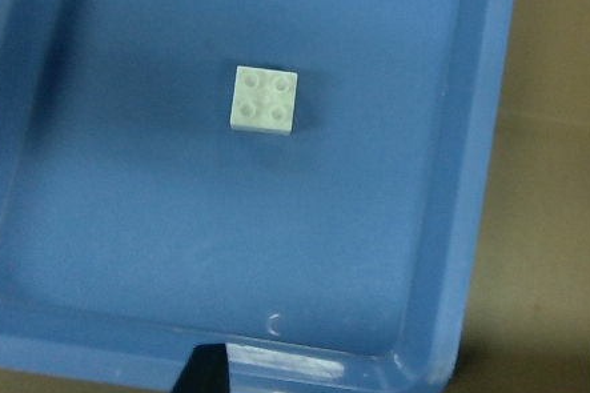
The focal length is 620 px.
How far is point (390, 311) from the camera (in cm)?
35.5
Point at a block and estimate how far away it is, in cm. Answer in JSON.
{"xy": [264, 93], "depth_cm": 33.7}
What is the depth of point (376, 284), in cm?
35.8
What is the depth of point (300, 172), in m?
0.356
